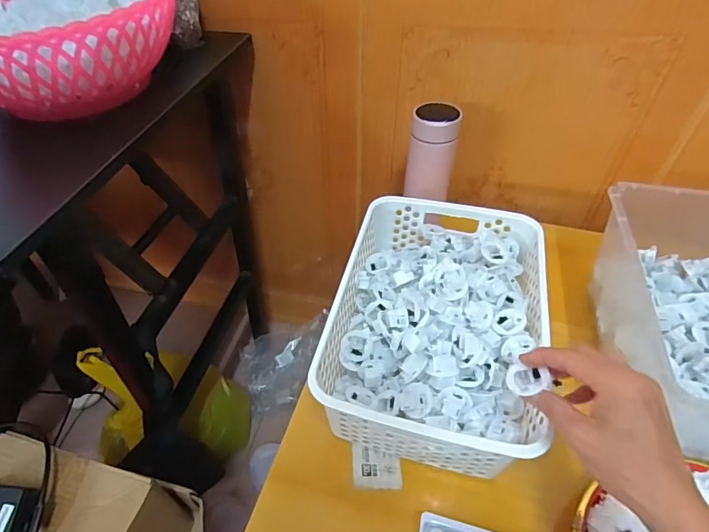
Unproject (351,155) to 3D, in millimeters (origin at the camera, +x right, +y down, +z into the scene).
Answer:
(-11, -192, 777)

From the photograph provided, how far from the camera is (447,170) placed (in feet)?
2.112

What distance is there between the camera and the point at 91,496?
41.8cm

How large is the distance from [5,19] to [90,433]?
88.0cm

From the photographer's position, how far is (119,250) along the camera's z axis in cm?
53.9

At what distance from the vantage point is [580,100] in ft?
2.097

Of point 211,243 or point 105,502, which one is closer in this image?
point 105,502

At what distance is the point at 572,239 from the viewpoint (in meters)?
0.682

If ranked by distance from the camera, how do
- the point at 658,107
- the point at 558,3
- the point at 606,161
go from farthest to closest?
the point at 606,161 → the point at 658,107 → the point at 558,3

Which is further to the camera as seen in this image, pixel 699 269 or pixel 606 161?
pixel 606 161

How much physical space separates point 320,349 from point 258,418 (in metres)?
0.656

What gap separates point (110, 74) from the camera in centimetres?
43.8

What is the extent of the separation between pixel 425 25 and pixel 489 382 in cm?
47.0

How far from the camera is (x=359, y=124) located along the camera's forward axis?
73.1 centimetres

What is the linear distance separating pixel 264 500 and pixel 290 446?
0.058 meters

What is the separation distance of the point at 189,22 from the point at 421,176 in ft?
1.275

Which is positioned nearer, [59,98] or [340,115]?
[59,98]

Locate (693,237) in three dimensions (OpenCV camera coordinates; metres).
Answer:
(0.413, -0.035, 0.590)

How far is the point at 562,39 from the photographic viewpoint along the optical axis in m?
0.591

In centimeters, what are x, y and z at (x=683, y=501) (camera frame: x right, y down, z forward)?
(19.0, 13.9, 27.5)

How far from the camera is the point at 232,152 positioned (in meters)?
0.750

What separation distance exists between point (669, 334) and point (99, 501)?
0.624m

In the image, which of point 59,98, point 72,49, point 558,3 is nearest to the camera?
point 72,49
